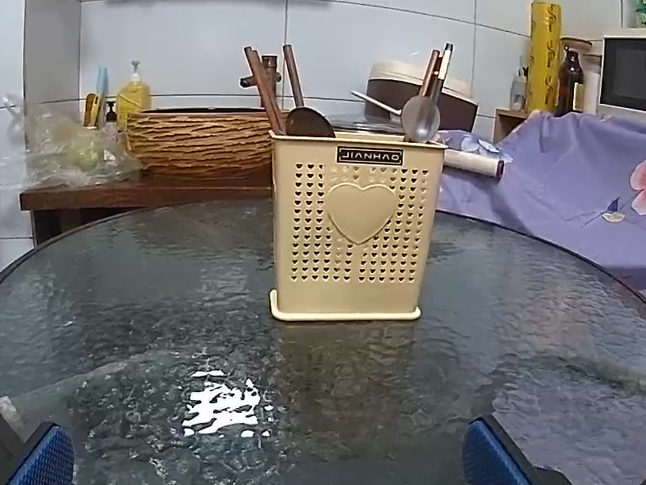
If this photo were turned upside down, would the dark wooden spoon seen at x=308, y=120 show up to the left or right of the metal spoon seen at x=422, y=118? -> right
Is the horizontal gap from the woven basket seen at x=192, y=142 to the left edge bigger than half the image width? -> no
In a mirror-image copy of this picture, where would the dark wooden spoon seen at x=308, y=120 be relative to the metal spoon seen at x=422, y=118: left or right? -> right
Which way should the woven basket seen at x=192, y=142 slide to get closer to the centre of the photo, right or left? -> right
